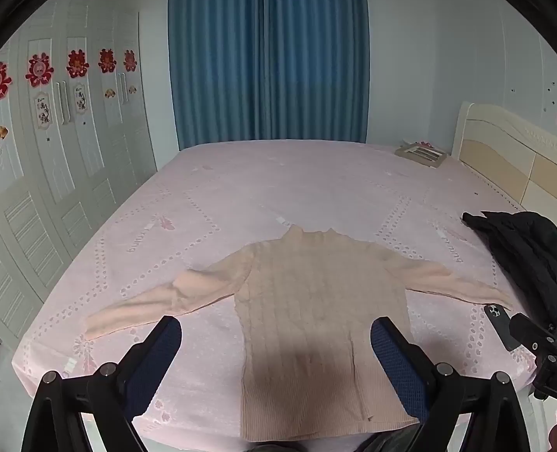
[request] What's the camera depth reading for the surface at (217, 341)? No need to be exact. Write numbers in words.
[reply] Thirty-nine centimetres
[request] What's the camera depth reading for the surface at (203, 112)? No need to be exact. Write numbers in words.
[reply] Two hundred five centimetres
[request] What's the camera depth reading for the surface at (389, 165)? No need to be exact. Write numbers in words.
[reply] One hundred twenty-four centimetres
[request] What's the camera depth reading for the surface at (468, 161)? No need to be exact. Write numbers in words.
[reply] One hundred forty-one centimetres
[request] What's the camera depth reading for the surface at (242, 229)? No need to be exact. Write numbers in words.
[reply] Seventy centimetres
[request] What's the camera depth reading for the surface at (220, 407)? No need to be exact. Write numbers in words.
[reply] Twenty-eight centimetres
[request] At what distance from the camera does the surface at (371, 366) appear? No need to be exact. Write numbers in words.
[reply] Thirty-three centimetres
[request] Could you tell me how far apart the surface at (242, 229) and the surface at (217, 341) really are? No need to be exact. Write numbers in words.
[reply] Thirty-seven centimetres
